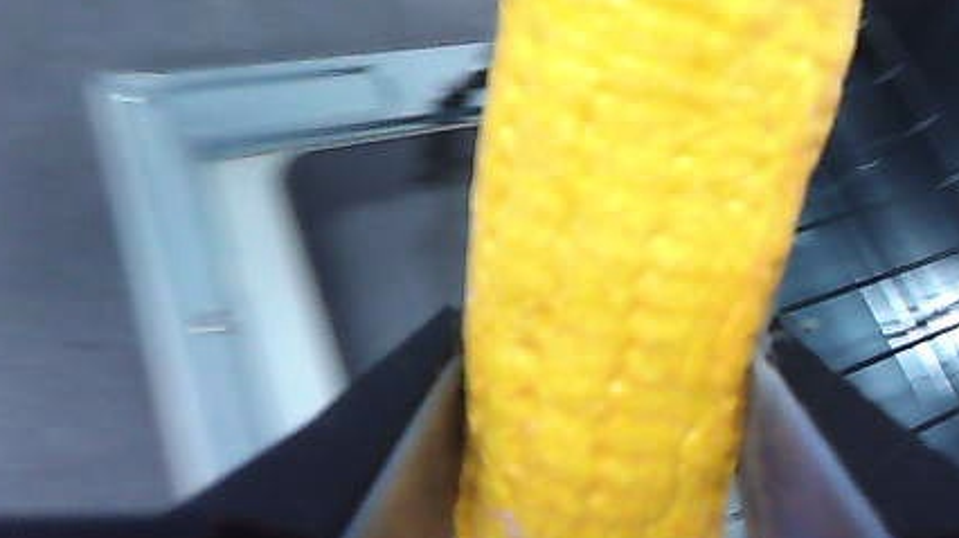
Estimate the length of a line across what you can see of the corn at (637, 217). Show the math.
True size ≈ 3.4 cm
Opposite edges: (470, 196), (791, 238)
Size in the image = √((791 - 470)² + (238 - 196)²) = 324 px
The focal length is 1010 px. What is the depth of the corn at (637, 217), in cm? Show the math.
Distance = focal length · true size / size in the image = 1010 · 3.4 / 324 = 10.6 cm
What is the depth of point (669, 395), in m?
0.104
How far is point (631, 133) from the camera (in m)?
0.096
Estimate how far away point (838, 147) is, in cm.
40.9
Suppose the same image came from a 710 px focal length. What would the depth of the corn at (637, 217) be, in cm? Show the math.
Distance = focal length · true size / size in the image = 710 · 3.4 / 324 = 7.5 cm
